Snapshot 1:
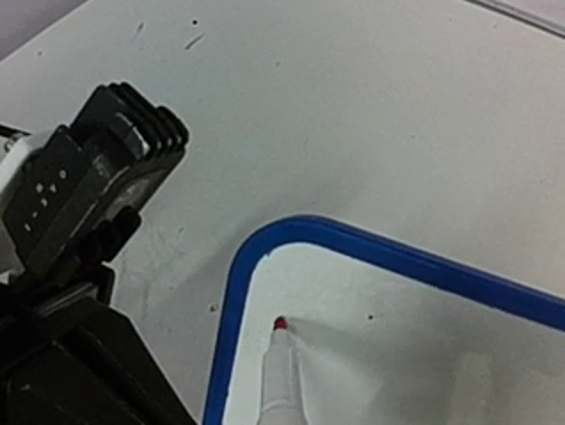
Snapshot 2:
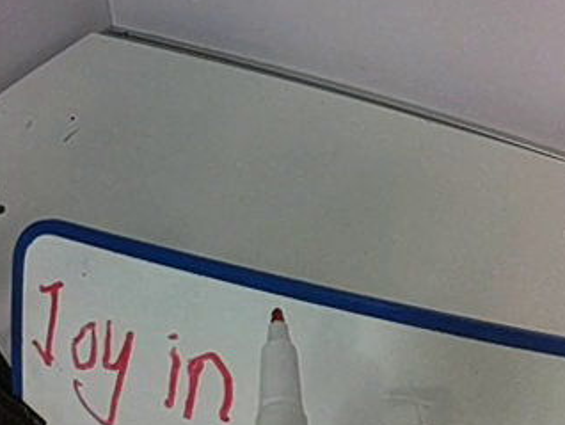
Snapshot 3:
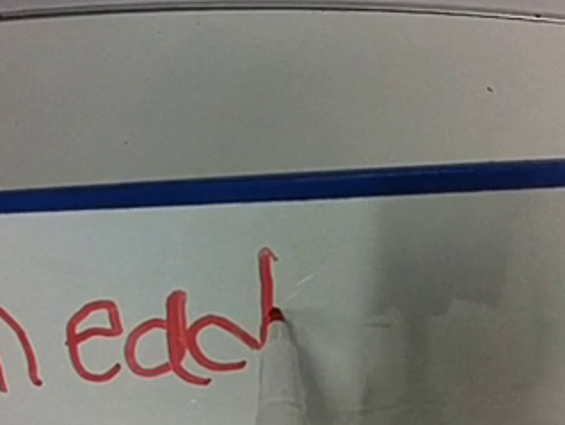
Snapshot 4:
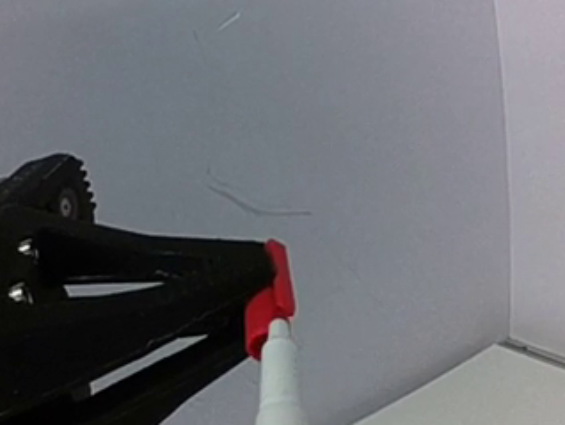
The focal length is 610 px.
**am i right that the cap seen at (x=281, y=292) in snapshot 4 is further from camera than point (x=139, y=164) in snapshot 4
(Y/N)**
N

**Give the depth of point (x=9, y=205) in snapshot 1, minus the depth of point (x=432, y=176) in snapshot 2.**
-15.5 inches

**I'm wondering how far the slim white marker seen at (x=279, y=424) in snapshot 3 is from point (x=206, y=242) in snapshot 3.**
around 2.1 inches

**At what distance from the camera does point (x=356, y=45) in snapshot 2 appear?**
around 25.8 inches

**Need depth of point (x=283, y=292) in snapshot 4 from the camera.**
around 6.1 inches

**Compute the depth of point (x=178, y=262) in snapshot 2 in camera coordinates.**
around 8.2 inches

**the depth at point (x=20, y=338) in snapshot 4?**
around 4.7 inches

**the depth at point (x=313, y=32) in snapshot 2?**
around 26.6 inches

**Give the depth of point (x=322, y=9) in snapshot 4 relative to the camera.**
around 23.8 inches

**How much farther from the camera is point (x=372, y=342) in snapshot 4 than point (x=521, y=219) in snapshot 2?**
8.0 inches

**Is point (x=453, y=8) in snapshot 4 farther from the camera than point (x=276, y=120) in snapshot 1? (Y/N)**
Y

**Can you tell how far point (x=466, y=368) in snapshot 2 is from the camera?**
around 7.3 inches

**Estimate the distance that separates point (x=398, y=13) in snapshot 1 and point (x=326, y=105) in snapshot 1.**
around 5.6 inches

